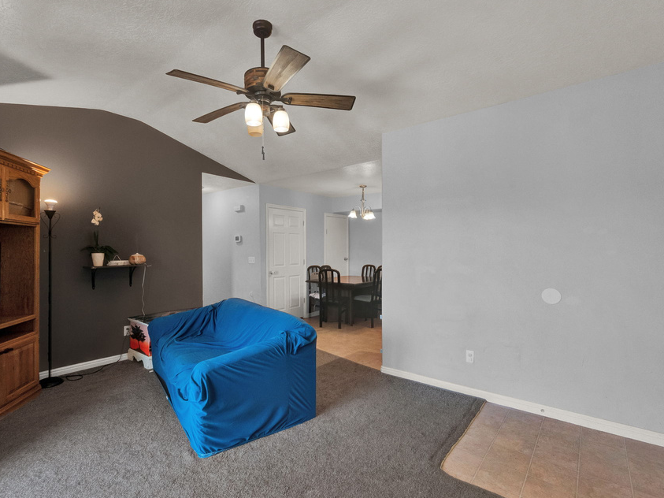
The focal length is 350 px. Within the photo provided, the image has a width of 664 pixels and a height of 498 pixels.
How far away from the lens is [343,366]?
373 cm

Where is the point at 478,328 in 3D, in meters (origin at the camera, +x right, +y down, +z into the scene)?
(1.22, 0.67, 3.01)

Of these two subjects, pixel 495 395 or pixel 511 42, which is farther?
pixel 495 395

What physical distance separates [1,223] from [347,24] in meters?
2.90

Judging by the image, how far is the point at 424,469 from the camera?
203 centimetres

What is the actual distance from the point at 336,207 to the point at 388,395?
469cm

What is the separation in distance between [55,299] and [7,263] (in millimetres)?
602

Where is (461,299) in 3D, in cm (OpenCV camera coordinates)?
(111, 43, 308)

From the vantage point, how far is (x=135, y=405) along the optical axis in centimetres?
268

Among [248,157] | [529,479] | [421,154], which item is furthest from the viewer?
[248,157]

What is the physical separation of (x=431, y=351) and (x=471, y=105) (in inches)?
85.2

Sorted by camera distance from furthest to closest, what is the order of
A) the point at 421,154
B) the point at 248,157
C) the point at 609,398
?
the point at 248,157 → the point at 421,154 → the point at 609,398

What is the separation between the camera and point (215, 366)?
2061 mm

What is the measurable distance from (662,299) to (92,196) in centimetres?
486

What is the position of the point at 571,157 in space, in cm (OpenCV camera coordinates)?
(173, -66, 264)

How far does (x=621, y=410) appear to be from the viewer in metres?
2.50

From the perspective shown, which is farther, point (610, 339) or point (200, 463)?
point (610, 339)

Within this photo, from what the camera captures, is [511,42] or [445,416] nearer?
[511,42]

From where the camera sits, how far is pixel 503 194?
9.53ft

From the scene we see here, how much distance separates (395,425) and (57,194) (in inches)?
146

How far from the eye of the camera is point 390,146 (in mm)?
3472

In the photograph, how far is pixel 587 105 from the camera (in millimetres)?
2591

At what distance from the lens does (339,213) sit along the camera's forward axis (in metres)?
7.38
